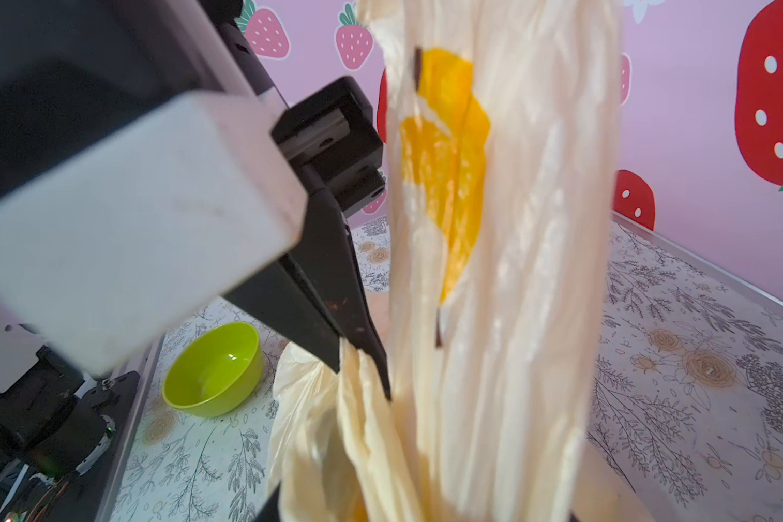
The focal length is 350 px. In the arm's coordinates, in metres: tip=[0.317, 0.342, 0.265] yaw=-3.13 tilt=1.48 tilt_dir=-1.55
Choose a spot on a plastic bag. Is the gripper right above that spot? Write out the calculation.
Plastic bag: pixel (494, 24)
Going straight down, the gripper lands at: (410, 431)
Error right in the picture ≈ 0.029 m
Error up in the picture ≈ 0.015 m
Picture right, in the arm's axes = (cos(yaw), sin(yaw)) = (cos(-3.13), sin(-3.13)) = (-1.000, -0.012)
Picture up, in the arm's axes = (-sin(yaw), cos(yaw)) = (0.012, -1.000)
Move = error right · picture right + error up · picture up = 0.029 · (-1.000, -0.012) + 0.015 · (0.012, -1.000) = (-0.029, -0.015) m
Goal = tip + move = (0.317, 0.342) + (-0.029, -0.015) = (0.288, 0.327) m
Length of the move = √((-0.029)² + (-0.015)²) = 0.033 m
Lined up (within 0.02 m)? 0.033 ≥ 0.02, so no
